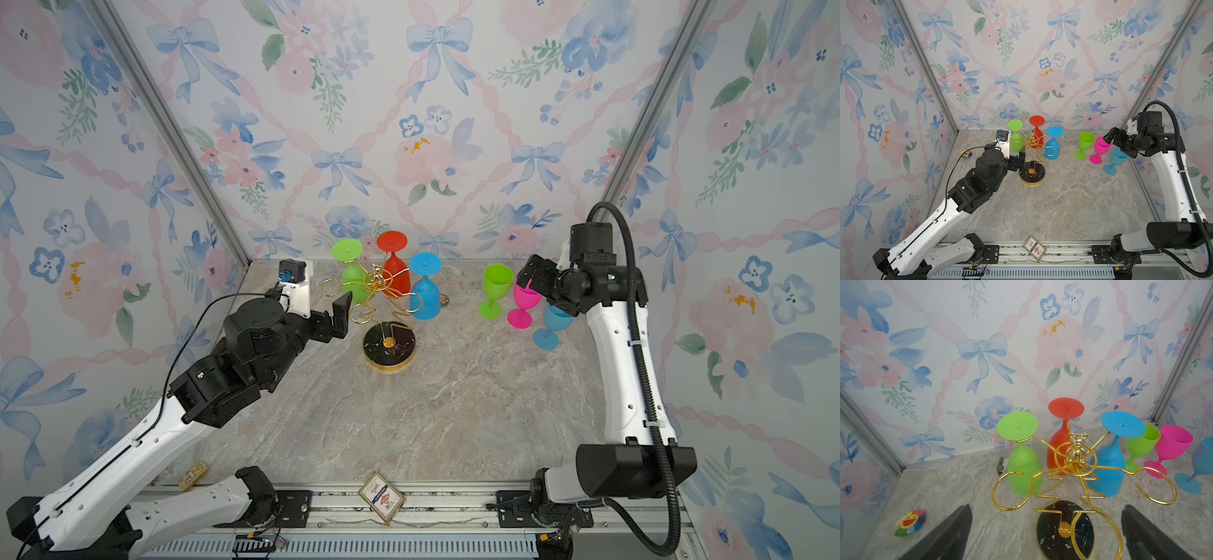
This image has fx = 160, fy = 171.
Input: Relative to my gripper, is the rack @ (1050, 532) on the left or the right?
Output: Right.
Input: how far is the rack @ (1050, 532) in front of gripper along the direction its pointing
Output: Around 18.9 centimetres.
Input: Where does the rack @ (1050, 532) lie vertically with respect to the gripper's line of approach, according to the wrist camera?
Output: 33.6 centimetres down.
